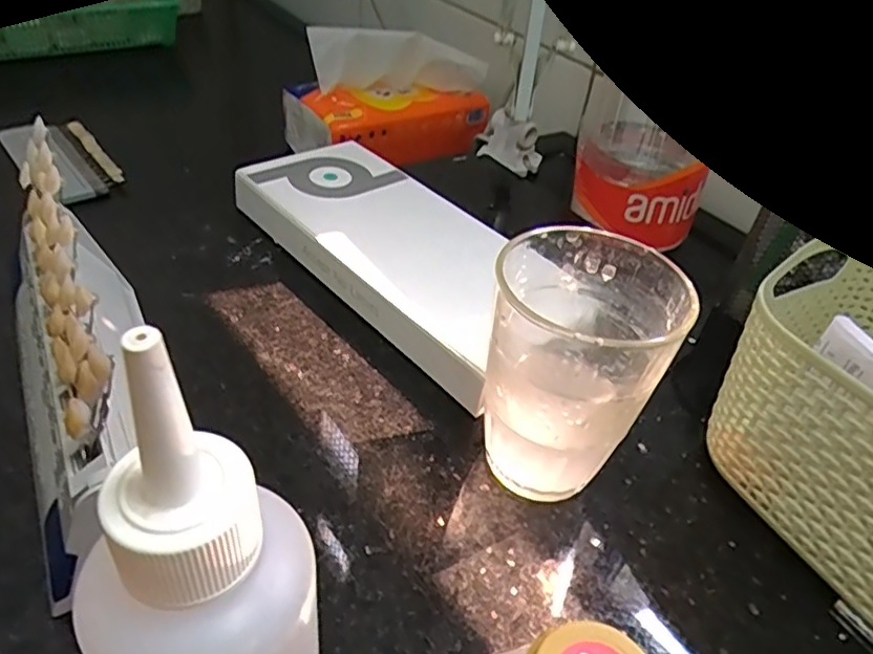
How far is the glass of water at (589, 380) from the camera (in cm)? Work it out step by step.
Opposite edges: (566, 225), (566, 500)
True size ≈ 10.5 cm
Apparent size = 500 - 225 = 275 px
Focal length ≈ 640 px
Depth = focal length × true size / apparent size = 640 × 10.5 / 275 = 24.4 cm
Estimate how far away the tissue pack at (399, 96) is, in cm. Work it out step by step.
Opposite edges: (282, 92), (488, 120)
True size ≈ 19.5 cm
Apparent size = √((488 - 282)² + (120 - 92)²) = 208 px
Depth = focal length × true size / apparent size = 640 × 19.5 / 208 = 60.0 cm
